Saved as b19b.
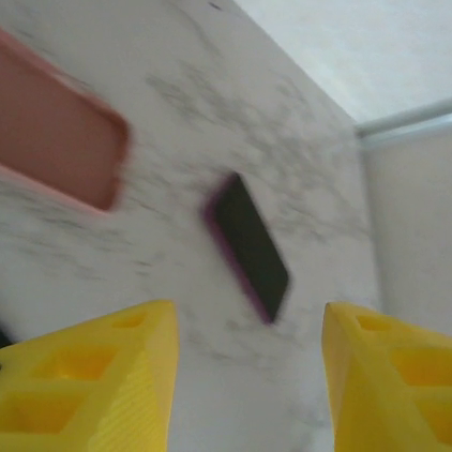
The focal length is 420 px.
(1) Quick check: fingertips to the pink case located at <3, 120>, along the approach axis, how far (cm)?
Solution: 14.6
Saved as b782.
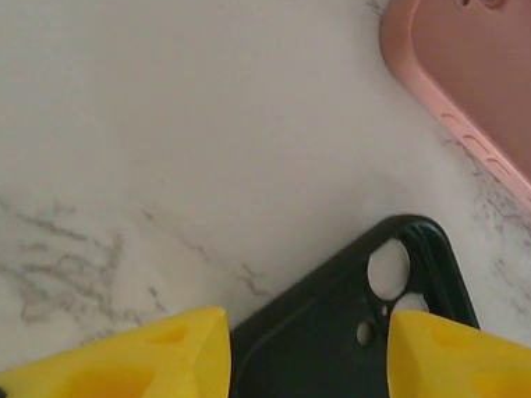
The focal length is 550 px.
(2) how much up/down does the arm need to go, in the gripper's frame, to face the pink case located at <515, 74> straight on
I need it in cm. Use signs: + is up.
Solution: 0.6
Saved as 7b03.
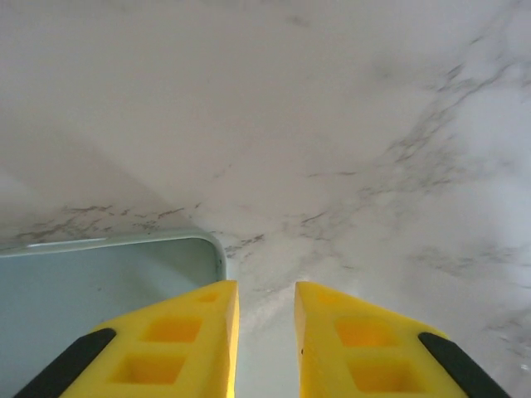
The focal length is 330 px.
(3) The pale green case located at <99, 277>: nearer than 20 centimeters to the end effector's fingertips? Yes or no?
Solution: yes
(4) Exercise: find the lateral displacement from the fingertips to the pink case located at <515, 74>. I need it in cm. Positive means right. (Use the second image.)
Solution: 7.3
